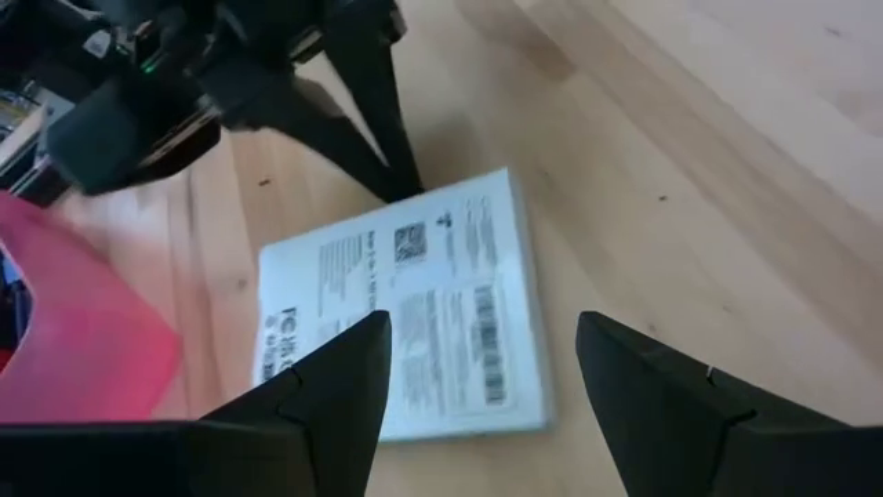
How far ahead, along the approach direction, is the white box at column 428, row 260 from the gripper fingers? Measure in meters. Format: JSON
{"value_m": 0.063}
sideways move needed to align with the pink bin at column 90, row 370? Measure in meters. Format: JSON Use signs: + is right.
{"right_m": -0.167}
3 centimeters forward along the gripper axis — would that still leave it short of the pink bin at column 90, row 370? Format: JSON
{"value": true}
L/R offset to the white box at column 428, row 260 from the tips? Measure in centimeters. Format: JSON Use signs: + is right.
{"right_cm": -1.7}
